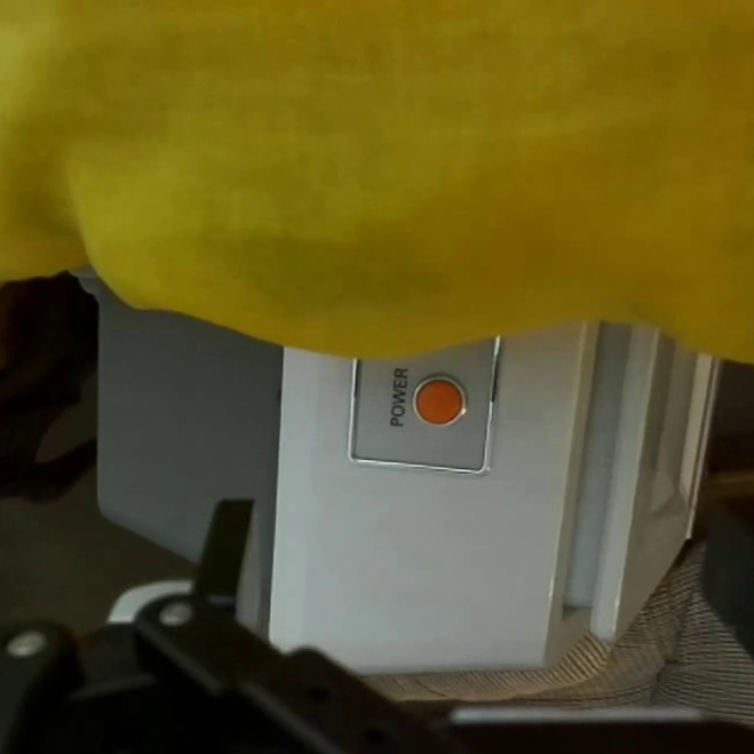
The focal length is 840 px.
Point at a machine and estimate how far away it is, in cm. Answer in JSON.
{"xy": [410, 561], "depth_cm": 30.1}
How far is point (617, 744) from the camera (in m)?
0.092
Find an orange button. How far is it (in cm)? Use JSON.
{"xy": [438, 402], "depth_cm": 28.3}
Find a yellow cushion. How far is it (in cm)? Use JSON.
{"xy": [450, 172], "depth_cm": 15.8}
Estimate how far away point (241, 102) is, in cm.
17.0
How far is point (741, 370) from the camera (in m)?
1.024
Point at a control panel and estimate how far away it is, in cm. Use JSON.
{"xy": [410, 446], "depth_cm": 28.9}
